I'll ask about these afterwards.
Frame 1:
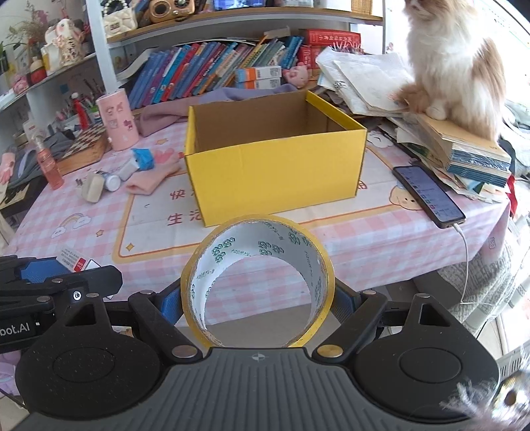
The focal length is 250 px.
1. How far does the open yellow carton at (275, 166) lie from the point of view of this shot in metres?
about 0.305m
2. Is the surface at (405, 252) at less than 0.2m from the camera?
no
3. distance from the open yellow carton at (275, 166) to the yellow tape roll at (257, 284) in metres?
about 0.167m
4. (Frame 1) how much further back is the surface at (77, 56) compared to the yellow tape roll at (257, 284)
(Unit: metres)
about 0.166m
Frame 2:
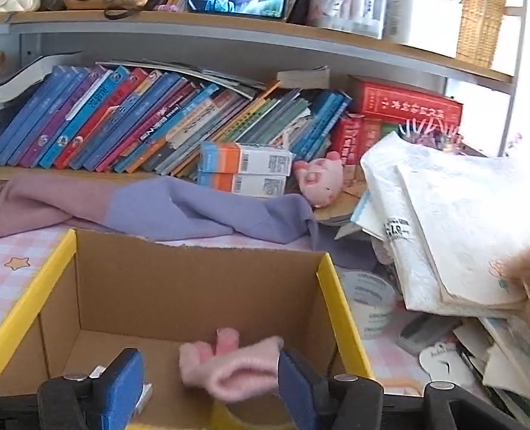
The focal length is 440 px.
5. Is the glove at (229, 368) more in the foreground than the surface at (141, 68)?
yes
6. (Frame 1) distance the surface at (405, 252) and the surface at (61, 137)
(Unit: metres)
about 1.010m
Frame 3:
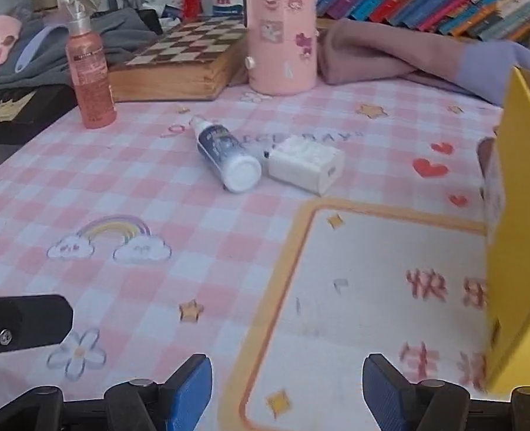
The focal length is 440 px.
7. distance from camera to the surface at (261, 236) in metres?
about 0.321m
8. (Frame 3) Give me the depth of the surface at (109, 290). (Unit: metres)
about 0.285m
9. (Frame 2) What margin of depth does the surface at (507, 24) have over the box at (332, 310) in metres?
about 0.331m
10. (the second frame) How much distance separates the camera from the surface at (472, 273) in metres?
about 0.488m
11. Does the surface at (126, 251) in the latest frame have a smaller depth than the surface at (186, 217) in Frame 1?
yes
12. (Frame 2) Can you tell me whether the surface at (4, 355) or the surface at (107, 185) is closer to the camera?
the surface at (4, 355)
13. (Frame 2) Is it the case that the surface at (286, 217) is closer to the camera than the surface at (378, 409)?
no
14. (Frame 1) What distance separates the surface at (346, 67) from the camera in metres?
about 0.584m
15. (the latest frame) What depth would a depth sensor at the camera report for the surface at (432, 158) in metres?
about 0.401m
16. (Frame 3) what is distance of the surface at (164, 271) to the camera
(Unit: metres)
about 0.297m
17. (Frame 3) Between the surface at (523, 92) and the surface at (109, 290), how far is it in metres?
about 0.313m
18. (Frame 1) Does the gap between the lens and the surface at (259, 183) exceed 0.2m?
yes
